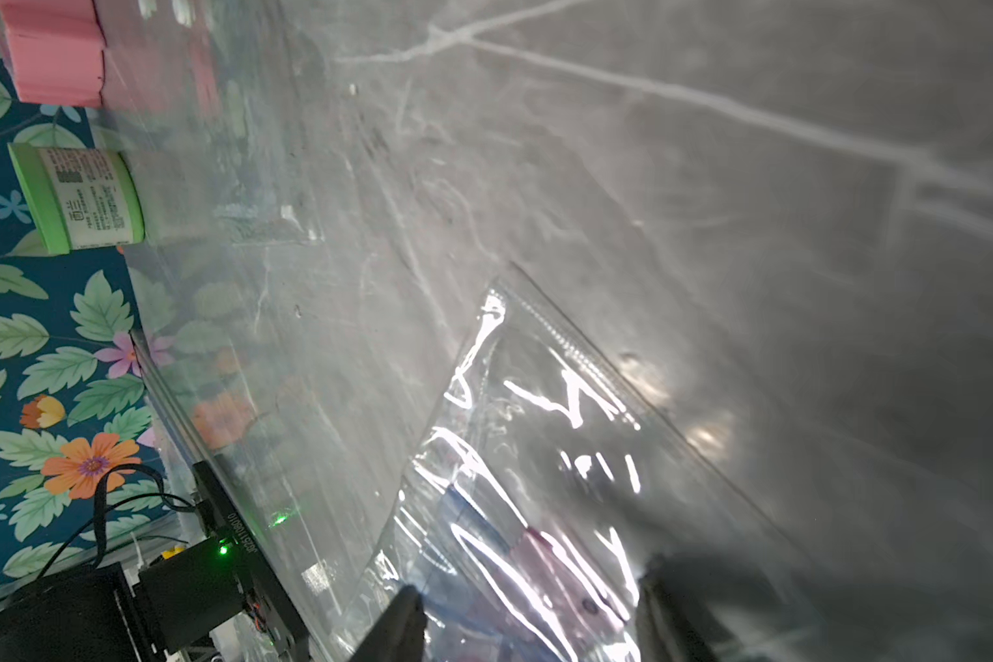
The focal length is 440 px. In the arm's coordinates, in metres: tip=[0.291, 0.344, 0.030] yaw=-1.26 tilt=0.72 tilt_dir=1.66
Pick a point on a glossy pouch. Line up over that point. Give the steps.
Glossy pouch: pixel (551, 453)
Going straight down, the gripper lands at: (574, 556)
Error right in the picture ≈ -0.008 m
Error up in the picture ≈ 0.025 m
Picture right, in the arm's axes = (cos(yaw), sin(yaw)) = (cos(-1.26), sin(-1.26)) = (0.306, -0.952)
Picture up, in the arm's axes = (-sin(yaw), cos(yaw)) = (0.952, 0.306)
Move = error right × picture right + error up × picture up = -0.008 × (0.306, -0.952) + 0.025 × (0.952, 0.306) = (0.021, 0.015) m
Goal = tip + move = (0.291, 0.344) + (0.021, 0.015) = (0.312, 0.359) m
Distance to move = √(0.021² + 0.015²) = 0.026 m
Lined up before the move (within 0.02 m)? 0.026 ≥ 0.02, so no
